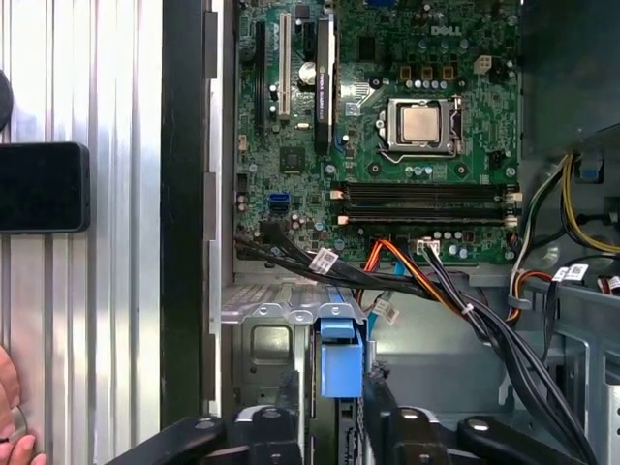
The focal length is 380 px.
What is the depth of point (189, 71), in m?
0.172
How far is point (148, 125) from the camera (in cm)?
34.5
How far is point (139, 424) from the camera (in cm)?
34.8
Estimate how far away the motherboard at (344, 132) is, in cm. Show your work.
True size ≈ 24.5 cm
Endpoints: (237, 132), (519, 132)
Size in pixels = 519 - 237 = 282 px
Distance = focal length · true size / size in pixels = 380 · 24.5 / 282 = 33.0 cm
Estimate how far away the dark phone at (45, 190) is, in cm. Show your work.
True size ≈ 7.8 cm
Endpoints: (45, 143), (45, 232)
Size in pixels = 232 - 143 = 89 px
Distance = focal length · true size / size in pixels = 380 · 7.8 / 89 = 33.3 cm
